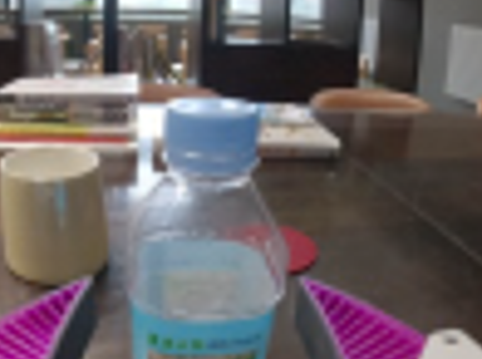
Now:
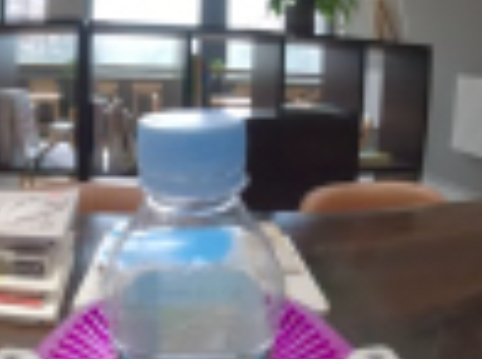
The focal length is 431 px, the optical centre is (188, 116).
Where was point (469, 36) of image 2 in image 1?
out of view
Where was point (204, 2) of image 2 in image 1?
out of view
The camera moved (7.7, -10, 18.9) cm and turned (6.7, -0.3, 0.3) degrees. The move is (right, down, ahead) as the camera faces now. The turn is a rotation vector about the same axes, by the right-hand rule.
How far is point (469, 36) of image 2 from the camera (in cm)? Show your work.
In image 1: out of view, so can't triangulate
Depth ≈ 345.2 cm
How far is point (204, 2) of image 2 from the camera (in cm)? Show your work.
In image 1: out of view, so can't triangulate
Depth ≈ 633.2 cm
